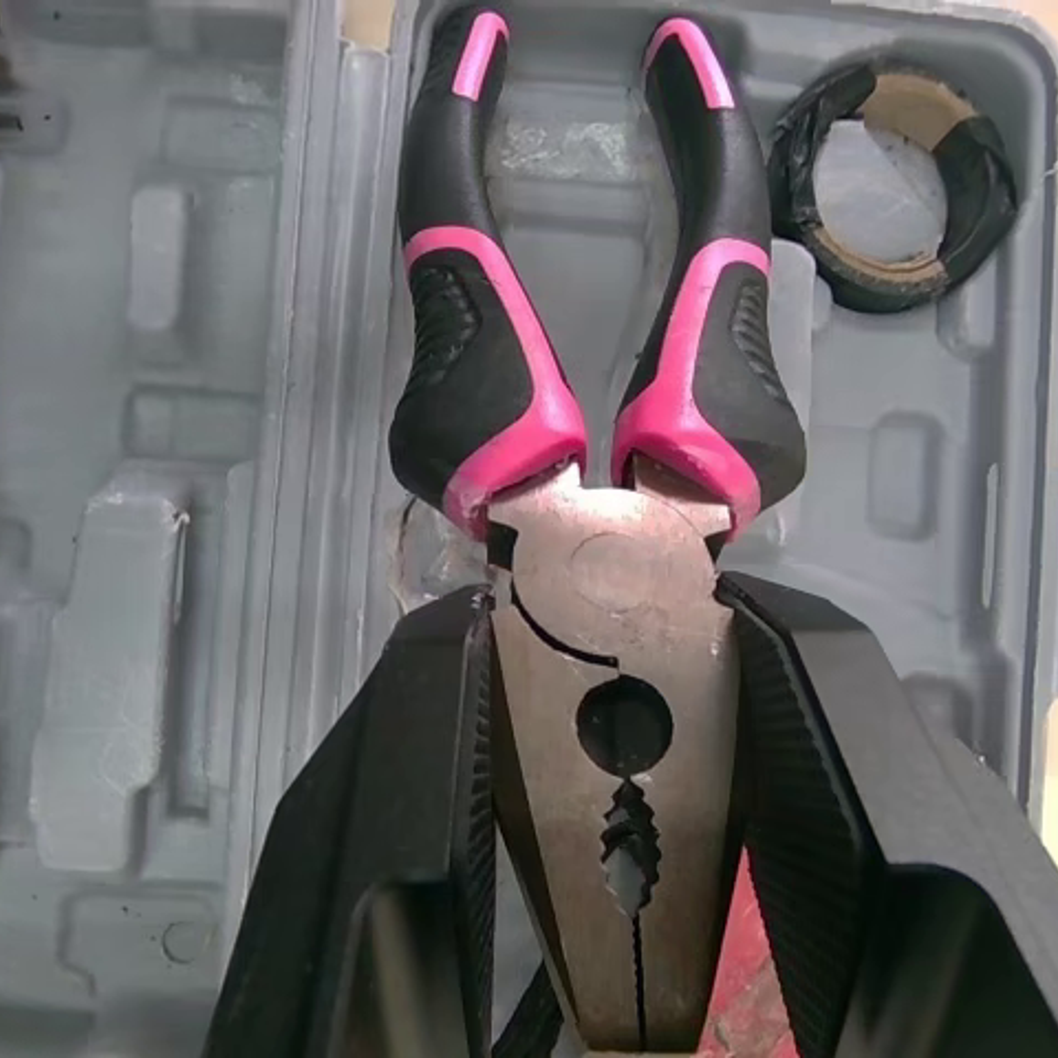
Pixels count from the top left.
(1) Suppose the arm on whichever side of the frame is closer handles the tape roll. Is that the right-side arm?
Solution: Yes
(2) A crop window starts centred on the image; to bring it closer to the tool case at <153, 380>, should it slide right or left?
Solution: Left
